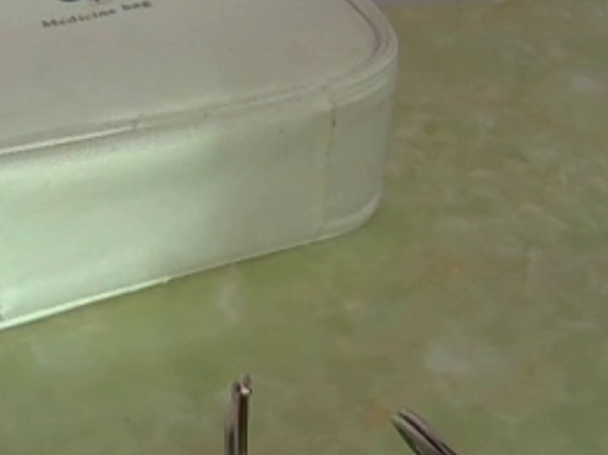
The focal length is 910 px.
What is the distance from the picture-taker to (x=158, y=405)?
368 mm

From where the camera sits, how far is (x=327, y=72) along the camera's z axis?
395 millimetres

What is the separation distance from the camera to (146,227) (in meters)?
0.39

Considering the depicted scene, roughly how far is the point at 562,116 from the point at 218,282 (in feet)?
0.79

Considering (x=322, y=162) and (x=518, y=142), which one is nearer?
(x=322, y=162)

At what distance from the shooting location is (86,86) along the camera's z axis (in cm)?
37.3

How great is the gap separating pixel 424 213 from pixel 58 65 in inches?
7.73

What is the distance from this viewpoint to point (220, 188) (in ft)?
1.28

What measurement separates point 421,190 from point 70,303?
19.2 cm

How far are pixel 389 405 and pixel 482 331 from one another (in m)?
0.06

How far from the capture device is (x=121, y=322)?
39.9 centimetres

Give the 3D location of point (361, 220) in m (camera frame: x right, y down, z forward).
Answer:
(0.028, -0.004, 0.453)

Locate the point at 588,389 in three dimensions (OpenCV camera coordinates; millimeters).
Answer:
(117, 67, 392)

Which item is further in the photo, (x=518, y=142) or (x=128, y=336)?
(x=518, y=142)

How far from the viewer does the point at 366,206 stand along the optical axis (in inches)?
17.69

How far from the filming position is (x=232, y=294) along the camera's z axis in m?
0.42

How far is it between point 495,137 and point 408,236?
0.10 meters

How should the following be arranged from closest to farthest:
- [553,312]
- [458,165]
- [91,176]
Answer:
[91,176], [553,312], [458,165]

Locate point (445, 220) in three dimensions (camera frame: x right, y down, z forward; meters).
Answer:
(0.070, -0.004, 0.465)

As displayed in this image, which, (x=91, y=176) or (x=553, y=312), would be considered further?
(x=553, y=312)

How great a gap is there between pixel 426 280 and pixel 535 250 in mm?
60

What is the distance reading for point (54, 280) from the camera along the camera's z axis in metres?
0.38

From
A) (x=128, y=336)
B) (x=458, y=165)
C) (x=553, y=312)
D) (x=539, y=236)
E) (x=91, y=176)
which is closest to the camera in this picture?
(x=91, y=176)
